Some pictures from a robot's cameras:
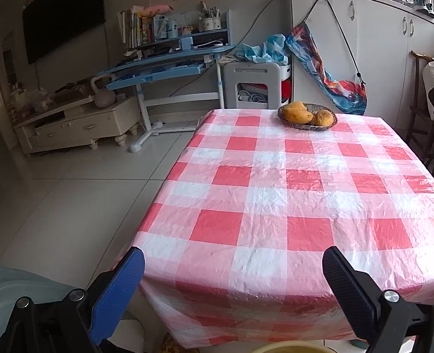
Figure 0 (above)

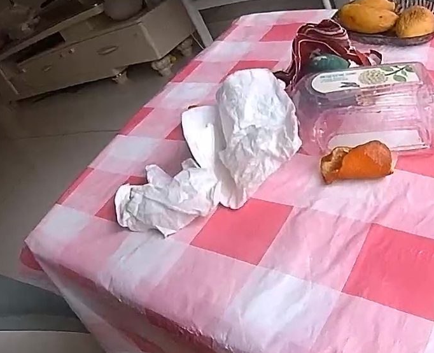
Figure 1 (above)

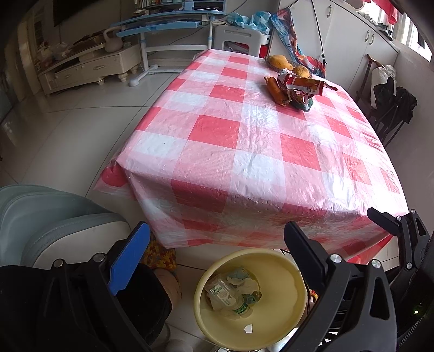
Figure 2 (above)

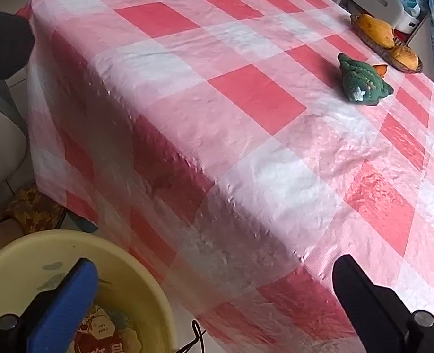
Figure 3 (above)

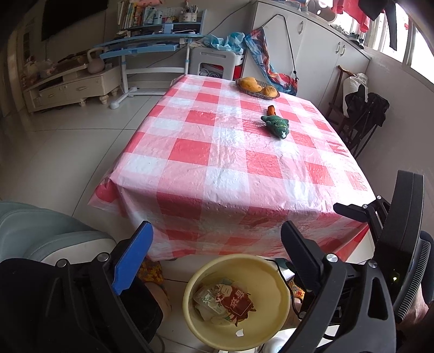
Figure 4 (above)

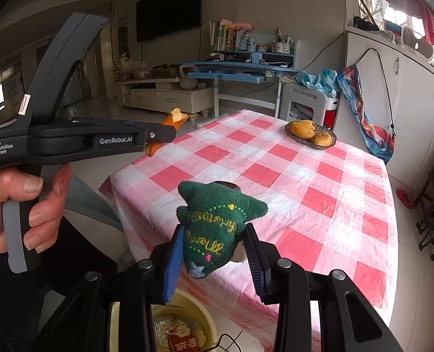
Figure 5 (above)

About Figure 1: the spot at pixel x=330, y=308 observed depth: 20 centimetres.
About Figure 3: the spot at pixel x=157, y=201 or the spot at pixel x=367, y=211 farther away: The spot at pixel x=157, y=201.
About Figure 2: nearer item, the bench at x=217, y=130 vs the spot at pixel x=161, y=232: The bench at x=217, y=130.
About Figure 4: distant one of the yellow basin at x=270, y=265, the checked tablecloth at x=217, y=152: The yellow basin.
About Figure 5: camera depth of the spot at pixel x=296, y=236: 22 centimetres.
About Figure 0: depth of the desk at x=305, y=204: 29 centimetres.
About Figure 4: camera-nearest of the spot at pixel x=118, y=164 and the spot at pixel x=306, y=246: The spot at pixel x=306, y=246.
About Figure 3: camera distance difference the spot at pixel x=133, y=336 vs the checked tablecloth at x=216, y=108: 21 centimetres.
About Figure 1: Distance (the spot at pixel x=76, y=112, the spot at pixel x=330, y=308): 194 centimetres.
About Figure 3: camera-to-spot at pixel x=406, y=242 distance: 16 centimetres.
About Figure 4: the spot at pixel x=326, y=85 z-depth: 112 centimetres.
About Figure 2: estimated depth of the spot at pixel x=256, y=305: 38 centimetres.
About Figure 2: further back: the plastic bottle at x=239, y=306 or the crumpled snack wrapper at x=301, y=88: The plastic bottle.
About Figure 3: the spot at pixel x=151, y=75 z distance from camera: 17 centimetres.
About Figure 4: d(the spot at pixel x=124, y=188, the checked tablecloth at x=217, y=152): 15 centimetres.
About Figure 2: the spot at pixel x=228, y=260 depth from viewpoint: 28 centimetres.
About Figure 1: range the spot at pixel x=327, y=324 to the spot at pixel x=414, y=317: 5 centimetres.
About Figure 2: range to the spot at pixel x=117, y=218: 39 centimetres.
